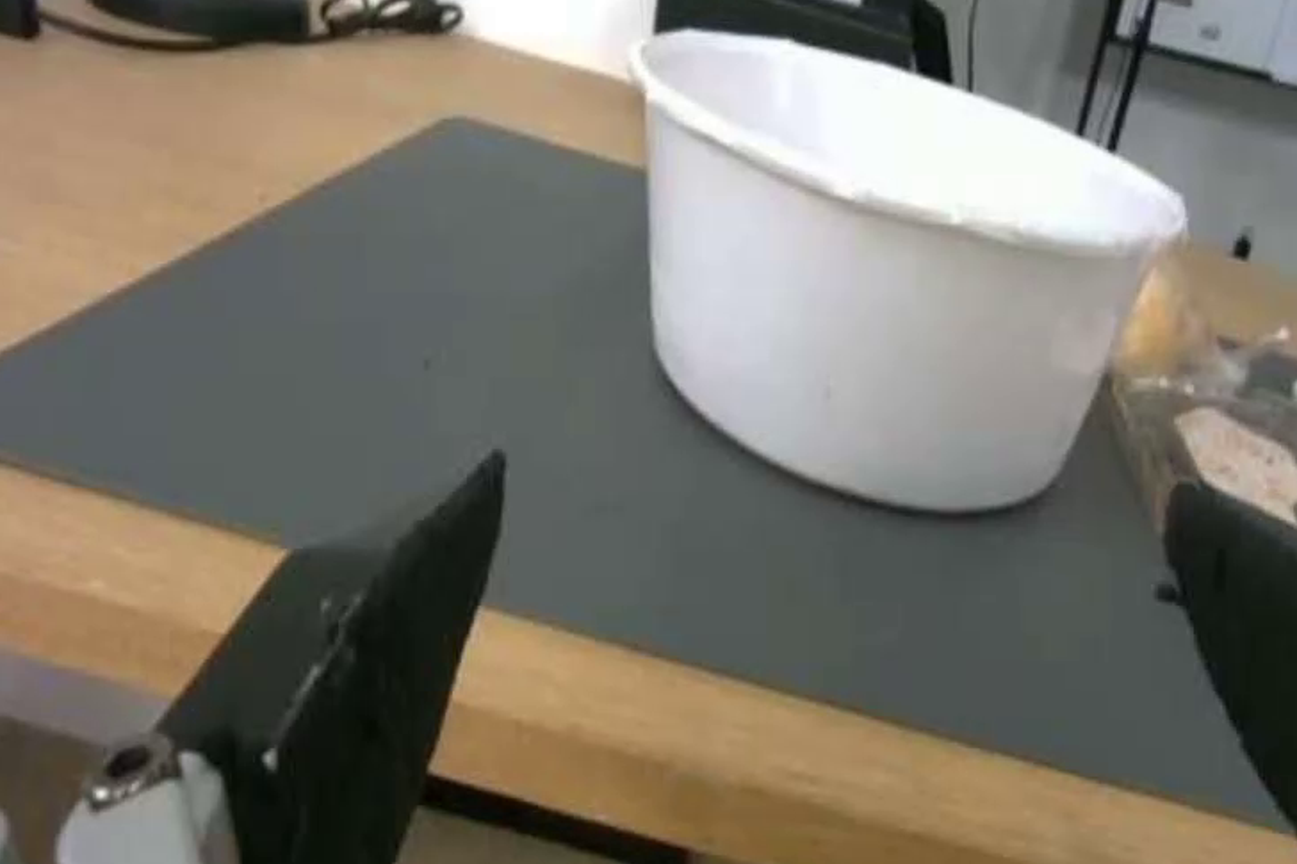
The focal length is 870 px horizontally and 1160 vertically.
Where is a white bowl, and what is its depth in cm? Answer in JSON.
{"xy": [884, 268], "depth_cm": 27.9}
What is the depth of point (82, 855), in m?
0.07
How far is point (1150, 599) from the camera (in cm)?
31.9
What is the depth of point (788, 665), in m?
0.26
